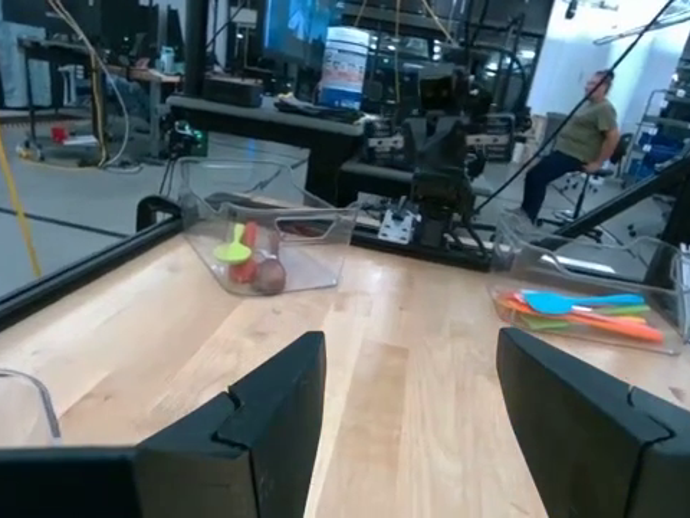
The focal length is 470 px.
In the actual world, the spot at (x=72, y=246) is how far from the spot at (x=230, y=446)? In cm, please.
That's roughly 303.3 cm.
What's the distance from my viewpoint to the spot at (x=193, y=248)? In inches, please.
Around 24.9 in.
